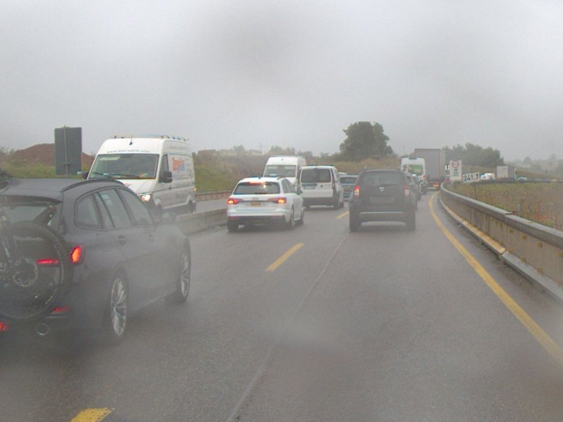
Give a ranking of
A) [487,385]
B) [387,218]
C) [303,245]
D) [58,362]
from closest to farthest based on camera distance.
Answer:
1. [487,385]
2. [58,362]
3. [303,245]
4. [387,218]

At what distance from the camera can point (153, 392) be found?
7111 mm

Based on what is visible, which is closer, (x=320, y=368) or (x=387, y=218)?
(x=320, y=368)

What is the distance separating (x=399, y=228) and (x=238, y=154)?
182 inches

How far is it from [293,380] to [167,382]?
37.1 inches

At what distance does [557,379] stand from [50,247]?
392 centimetres

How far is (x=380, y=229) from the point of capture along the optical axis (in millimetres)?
25086

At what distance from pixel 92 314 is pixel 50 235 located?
2.25ft

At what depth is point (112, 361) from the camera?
8.06m

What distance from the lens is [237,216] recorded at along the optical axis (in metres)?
25.4

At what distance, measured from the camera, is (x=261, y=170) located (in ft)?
83.1

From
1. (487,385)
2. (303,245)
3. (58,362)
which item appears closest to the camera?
(487,385)

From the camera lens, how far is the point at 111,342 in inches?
328

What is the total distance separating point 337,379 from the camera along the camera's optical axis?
728 cm

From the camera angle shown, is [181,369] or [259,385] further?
[181,369]

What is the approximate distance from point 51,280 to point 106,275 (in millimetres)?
434

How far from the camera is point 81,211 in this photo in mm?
7230

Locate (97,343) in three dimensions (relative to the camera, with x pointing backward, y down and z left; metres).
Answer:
(-7.56, 0.97, 1.40)

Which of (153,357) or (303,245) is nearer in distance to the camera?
(153,357)

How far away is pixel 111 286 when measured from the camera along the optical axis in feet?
23.9

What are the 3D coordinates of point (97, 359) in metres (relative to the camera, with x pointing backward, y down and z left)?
(-7.64, 1.09, 1.41)

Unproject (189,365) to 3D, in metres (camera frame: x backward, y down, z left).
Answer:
(-7.89, 1.19, 0.73)

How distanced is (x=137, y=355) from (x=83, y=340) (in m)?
0.45
